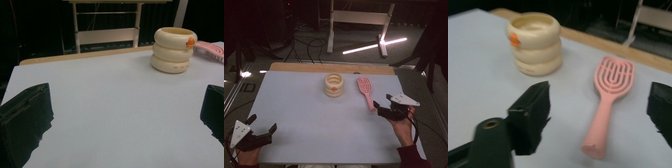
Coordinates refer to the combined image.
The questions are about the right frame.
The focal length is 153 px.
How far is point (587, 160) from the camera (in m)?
0.209
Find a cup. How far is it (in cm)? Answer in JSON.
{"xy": [535, 43], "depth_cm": 26.6}
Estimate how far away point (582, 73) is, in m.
0.339
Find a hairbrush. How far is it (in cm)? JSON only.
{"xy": [608, 101], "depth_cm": 25.5}
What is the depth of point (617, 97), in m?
0.264
